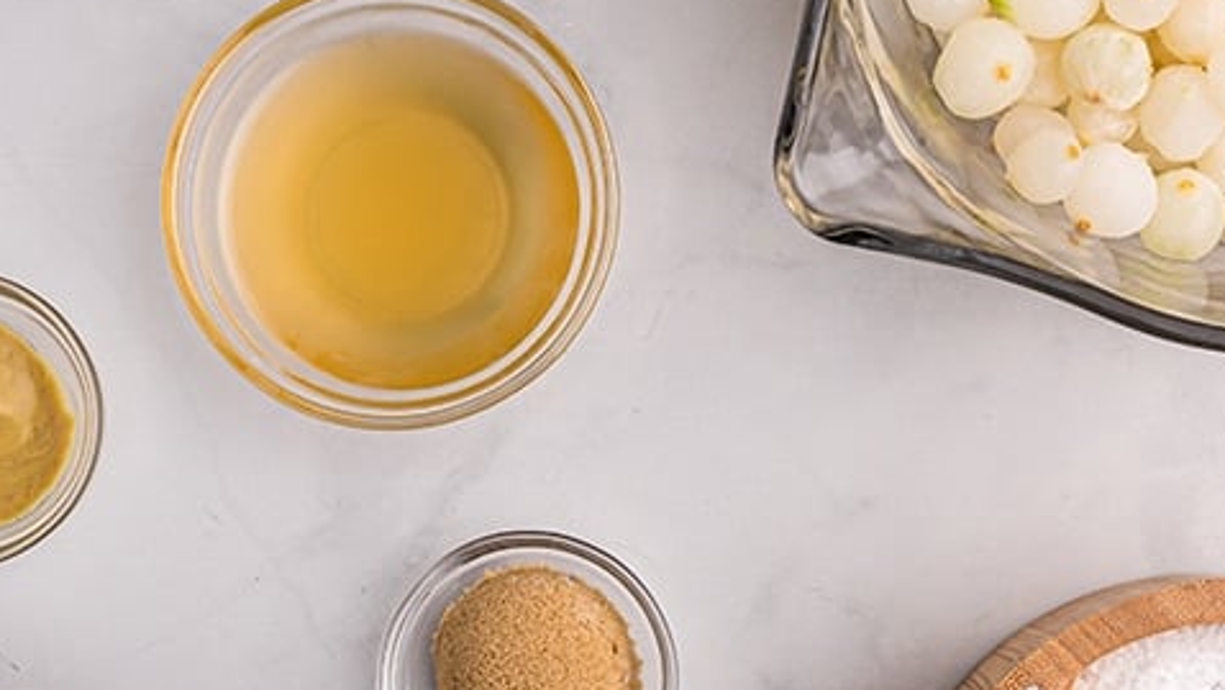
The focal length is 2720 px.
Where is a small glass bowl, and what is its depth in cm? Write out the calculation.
Location: (237, 111)
Opposite edges: (237, 368), (511, 8)
Apparent size = √((511 − 237)² + (368 − 8)²) = 452 px
Physical size ≈ 8.7 cm
Depth = focal length × physical size ÷ apparent size = 2720 × 8.7 ÷ 452 = 52.4 cm
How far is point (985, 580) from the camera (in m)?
0.545
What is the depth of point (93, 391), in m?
0.523
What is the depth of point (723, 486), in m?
0.541
